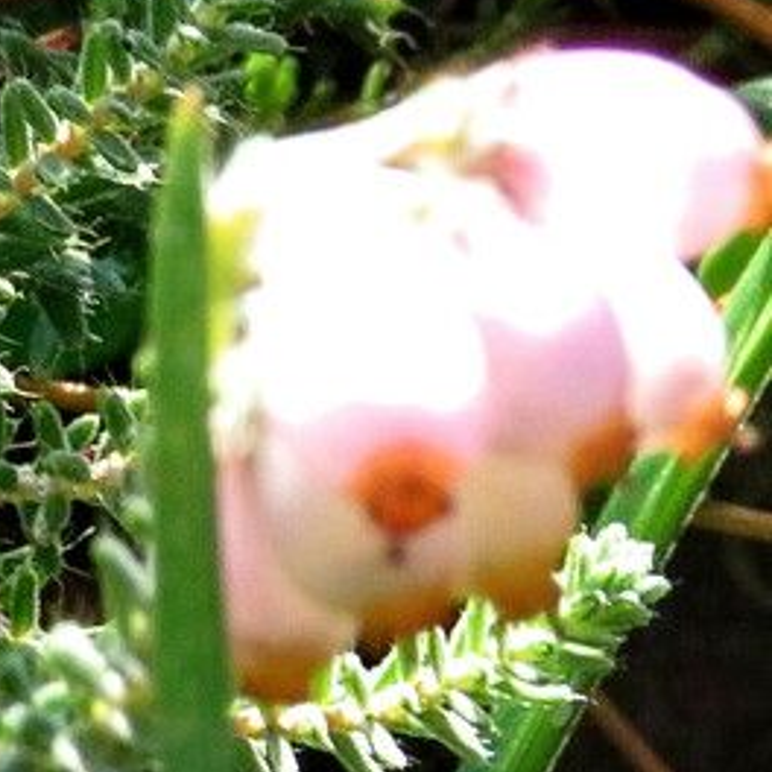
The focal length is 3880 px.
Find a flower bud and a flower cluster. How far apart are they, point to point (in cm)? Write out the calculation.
Flower bud: pixel (618, 150), depth: about 10.9 cm
Flower cluster: pixel (463, 337), depth: about 10.4 cm
Difference across the image: about 0.7 cm
Depth difference = 10.9 - 10.4 = 0.5 cm
Distance = sqrt(difference across the image^2 + depth difference^2) = sqrt(0.7^2 + 0.5^2) = 0.9 cm
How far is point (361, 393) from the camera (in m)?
0.103
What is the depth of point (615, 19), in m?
0.183
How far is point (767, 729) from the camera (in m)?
0.185
